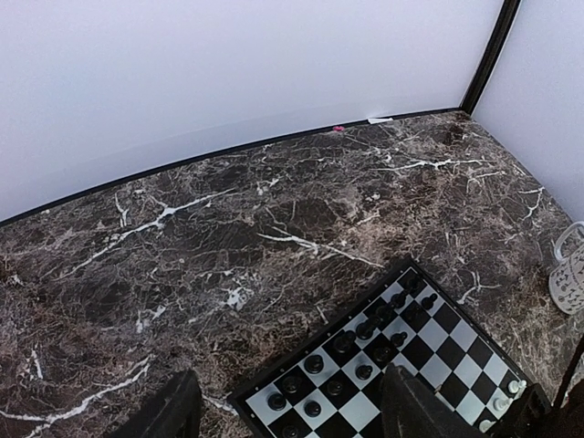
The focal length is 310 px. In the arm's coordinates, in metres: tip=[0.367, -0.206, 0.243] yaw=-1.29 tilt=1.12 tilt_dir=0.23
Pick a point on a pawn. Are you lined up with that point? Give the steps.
Pawn: at (429, 301)
Where the gripper would land if it went straight down: (266, 421)
Offset right in the image ≈ 0.192 m
Offset up in the image ≈ 0.126 m
Image right, in the arm's axes = (cos(yaw), sin(yaw)) = (cos(-1.29), sin(-1.29)) = (0.277, -0.961)
Image up, in the arm's axes = (-sin(yaw), cos(yaw)) = (0.961, 0.277)
Move = offset right × image right + offset up × image up = 0.192 × (0.277, -0.961) + 0.126 × (0.961, 0.277) = (0.174, -0.150) m
Goal = tip + move = (0.367, -0.206) + (0.174, -0.150) = (0.541, -0.356) m
Distance to move = √(0.174² + (-0.150)²) = 0.230 m
Lined up (within 0.02 m)? 0.230 ≥ 0.02, so no
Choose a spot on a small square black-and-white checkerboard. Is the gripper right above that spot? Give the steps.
Small square black-and-white checkerboard: at (447, 351)
Where the gripper would land if it went straight down: (266, 421)
Offset right in the image ≈ 0.206 m
Offset up in the image ≈ 0.061 m
Image right, in the arm's axes = (cos(yaw), sin(yaw)) = (cos(-1.29), sin(-1.29)) = (0.277, -0.961)
Image up, in the arm's axes = (-sin(yaw), cos(yaw)) = (0.961, 0.277)
Move = offset right × image right + offset up × image up = 0.206 × (0.277, -0.961) + 0.061 × (0.961, 0.277) = (0.116, -0.181) m
Goal = tip + move = (0.367, -0.206) + (0.116, -0.181) = (0.483, -0.387) m
Distance to move = √(0.116² + (-0.181)²) = 0.215 m
Lined up (within 0.02 m)? 0.215 ≥ 0.02, so no
